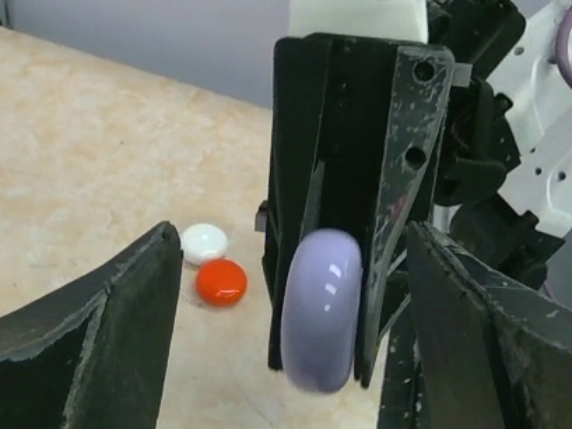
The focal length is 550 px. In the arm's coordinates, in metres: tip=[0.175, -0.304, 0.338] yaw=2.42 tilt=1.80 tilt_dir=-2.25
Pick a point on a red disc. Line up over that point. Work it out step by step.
Red disc: at (221, 282)
Where the gripper would land: (290, 263)
Offset right in the picture ≈ -0.030 m
Offset up in the picture ≈ 0.236 m (measured parallel to the ground, though from here the point appears below the landing spot)
Picture right, in the arm's axes = (cos(yaw), sin(yaw)) = (cos(2.42), sin(2.42)) = (-0.751, 0.661)
Picture up, in the arm's axes = (-sin(yaw), cos(yaw)) = (-0.661, -0.751)
Move = offset right × picture right + offset up × picture up = -0.030 × (-0.751, 0.661) + 0.236 × (-0.661, -0.751) = (-0.133, -0.197) m
Target = tip + move = (0.175, -0.304) + (-0.133, -0.197) = (0.042, -0.501) m
Length of the move = √((-0.133)² + (-0.197)²) = 0.238 m
Lined up to begin with (within 0.02 m)? 0.238 ≥ 0.02, so no
